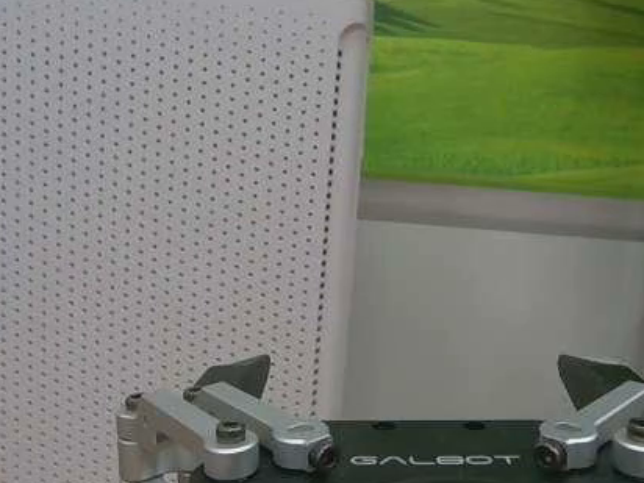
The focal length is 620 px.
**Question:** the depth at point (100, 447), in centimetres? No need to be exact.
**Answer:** 83 cm.

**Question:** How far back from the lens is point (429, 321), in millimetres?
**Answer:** 1293 mm.

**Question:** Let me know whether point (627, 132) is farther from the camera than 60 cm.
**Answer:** Yes.

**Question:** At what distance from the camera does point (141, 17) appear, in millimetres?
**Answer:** 732 mm.

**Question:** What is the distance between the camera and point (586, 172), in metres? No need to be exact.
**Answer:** 1.20 m.

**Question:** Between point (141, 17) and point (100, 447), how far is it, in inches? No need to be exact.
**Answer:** 21 in.

